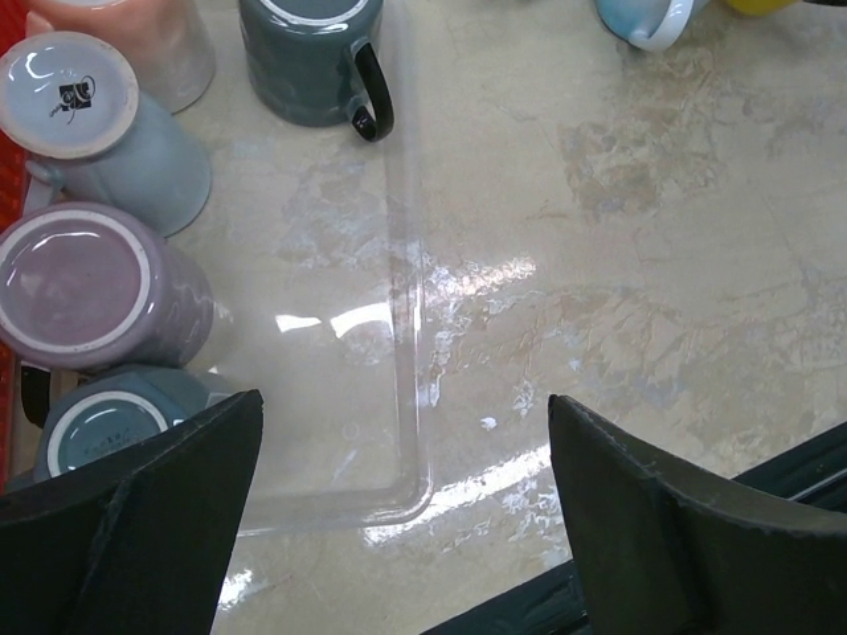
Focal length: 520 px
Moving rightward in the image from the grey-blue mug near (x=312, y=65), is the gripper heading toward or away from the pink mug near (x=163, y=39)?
away from
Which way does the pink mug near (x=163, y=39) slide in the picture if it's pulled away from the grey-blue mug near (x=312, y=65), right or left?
left
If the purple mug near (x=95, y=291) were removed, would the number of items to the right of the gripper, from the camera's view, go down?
no
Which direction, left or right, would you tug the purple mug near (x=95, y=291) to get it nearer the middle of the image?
right
